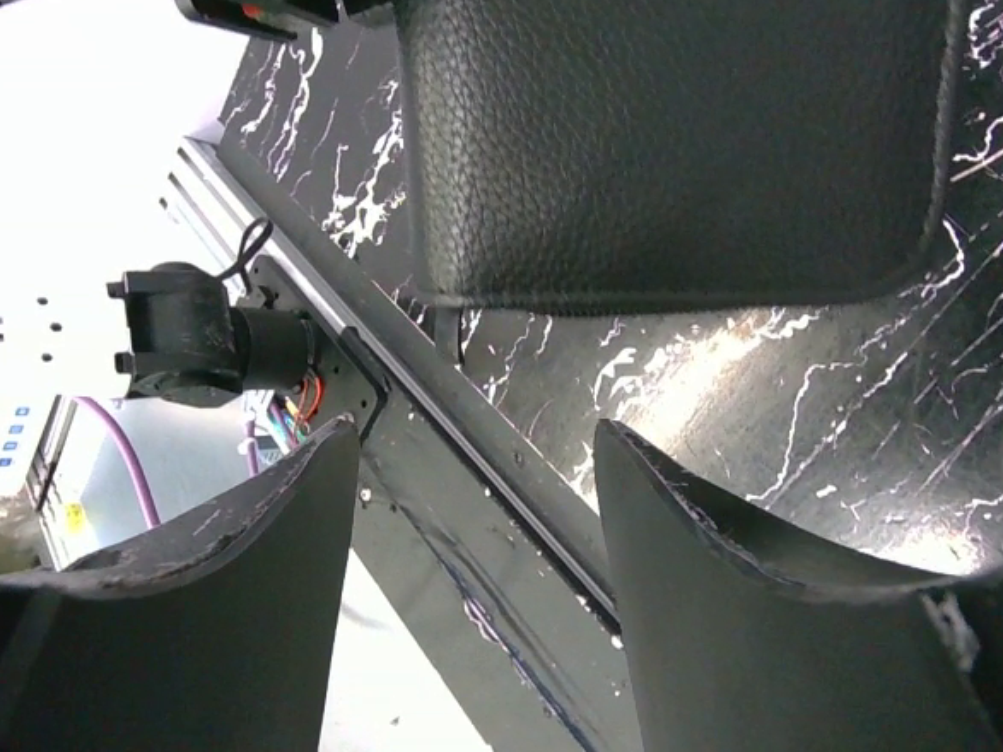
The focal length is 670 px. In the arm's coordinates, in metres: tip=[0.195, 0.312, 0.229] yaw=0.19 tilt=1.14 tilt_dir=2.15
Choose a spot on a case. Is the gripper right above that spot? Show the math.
Case: at (679, 120)
Spot straight below the gripper: (774, 432)
Offset right in the image ≈ 0.052 m (measured parallel to the ground, though from here the point appears left of the landing spot)
Offset up in the image ≈ 0.058 m
Image right, in the arm's axes = (cos(yaw), sin(yaw)) = (cos(0.19), sin(0.19)) = (0.982, 0.189)
Image up, in the arm's axes = (-sin(yaw), cos(yaw)) = (-0.189, 0.982)
Move = offset right × image right + offset up × image up = 0.052 × (0.982, 0.189) + 0.058 × (-0.189, 0.982) = (0.040, 0.067) m
New position = tip + move = (0.195, 0.312) + (0.040, 0.067) = (0.235, 0.379) m
Length of the move = √(0.040² + 0.067²) = 0.078 m
Lined up (within 0.02 m)? 0.078 ≥ 0.02, so no
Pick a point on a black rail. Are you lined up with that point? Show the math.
Black rail: at (487, 477)
Spot straight below the gripper: (774, 432)
Offset right in the image ≈ -0.174 m
Offset up in the image ≈ -0.026 m
Image right, in the arm's axes = (cos(yaw), sin(yaw)) = (cos(0.19), sin(0.19)) = (0.982, 0.189)
Image up, in the arm's axes = (-sin(yaw), cos(yaw)) = (-0.189, 0.982)
Move = offset right × image right + offset up × image up = -0.174 × (0.982, 0.189) + (-0.026) × (-0.189, 0.982) = (-0.166, -0.058) m
New position = tip + move = (0.195, 0.312) + (-0.166, -0.058) = (0.029, 0.254) m
Length of the move = √((-0.166)² + (-0.058)²) = 0.176 m
Lined up (within 0.02 m)? 0.176 ≥ 0.02, so no
